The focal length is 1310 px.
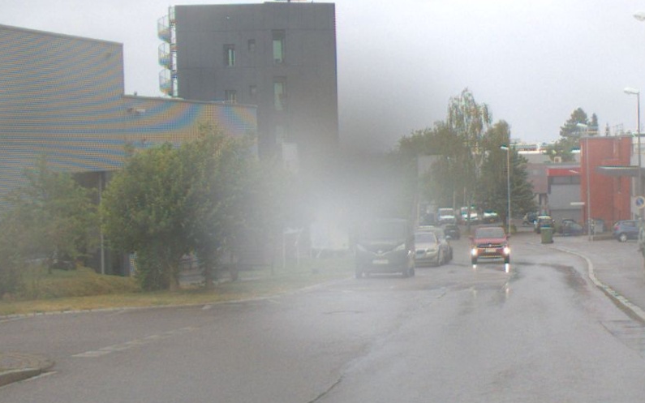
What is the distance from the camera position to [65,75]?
53.0m

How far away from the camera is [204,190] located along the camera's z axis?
30.7 metres

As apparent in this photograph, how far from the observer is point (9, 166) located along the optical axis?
49273 millimetres

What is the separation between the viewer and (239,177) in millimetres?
31626

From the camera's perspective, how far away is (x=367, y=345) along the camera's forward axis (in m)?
17.1

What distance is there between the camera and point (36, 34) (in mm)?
51264

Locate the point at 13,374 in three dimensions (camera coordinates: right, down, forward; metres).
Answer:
(-3.06, 1.65, 13.59)

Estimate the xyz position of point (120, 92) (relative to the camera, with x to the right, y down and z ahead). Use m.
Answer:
(-8.47, -4.41, 57.44)

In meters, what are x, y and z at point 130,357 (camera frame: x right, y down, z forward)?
(-2.27, 1.79, 16.11)

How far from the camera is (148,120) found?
59.9m

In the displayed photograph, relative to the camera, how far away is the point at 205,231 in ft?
101

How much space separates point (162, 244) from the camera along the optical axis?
31311 mm
